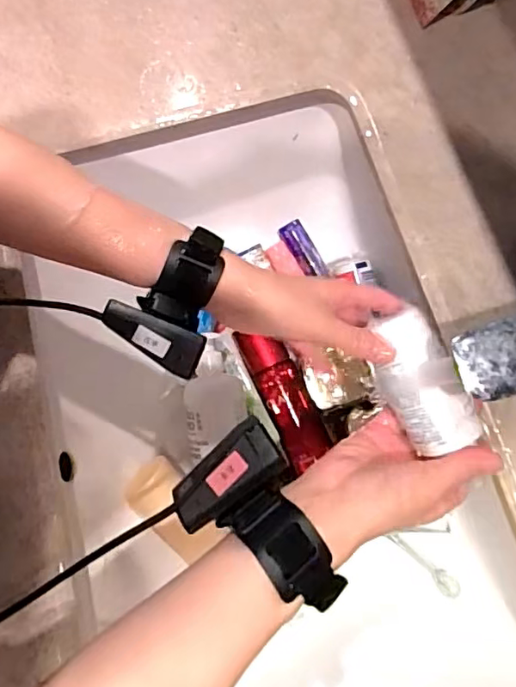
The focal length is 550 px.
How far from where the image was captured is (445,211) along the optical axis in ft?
1.487

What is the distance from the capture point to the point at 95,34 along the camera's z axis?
453 millimetres

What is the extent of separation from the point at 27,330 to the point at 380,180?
0.322 m

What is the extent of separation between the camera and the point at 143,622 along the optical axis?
31.6 centimetres

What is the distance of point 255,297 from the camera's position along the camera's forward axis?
347 millimetres

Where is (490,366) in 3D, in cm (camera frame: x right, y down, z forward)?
(12.9, 0.7, 32.8)

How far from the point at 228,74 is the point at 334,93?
0.100 metres

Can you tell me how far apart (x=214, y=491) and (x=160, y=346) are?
3.57 inches

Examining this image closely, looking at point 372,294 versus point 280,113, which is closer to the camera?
point 372,294

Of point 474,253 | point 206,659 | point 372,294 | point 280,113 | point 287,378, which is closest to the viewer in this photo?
point 206,659

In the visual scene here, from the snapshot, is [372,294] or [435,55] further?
[435,55]

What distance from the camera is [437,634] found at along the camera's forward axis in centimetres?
55.7

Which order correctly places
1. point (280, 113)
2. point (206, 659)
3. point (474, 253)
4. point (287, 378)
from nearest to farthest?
point (206, 659) → point (474, 253) → point (280, 113) → point (287, 378)

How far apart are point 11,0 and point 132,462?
463 millimetres

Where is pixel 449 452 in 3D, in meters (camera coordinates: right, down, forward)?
(0.120, 0.062, 0.382)

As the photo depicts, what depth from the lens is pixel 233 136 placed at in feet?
1.719

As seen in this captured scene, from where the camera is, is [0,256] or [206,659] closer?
[206,659]

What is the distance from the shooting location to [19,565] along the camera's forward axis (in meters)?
0.421

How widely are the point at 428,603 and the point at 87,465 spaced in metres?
0.333

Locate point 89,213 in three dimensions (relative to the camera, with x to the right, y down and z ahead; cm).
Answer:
(-10.1, -7.9, 30.7)

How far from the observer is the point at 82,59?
44.9cm

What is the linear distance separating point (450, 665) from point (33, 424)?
398 mm

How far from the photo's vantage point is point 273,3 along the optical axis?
1.536 feet
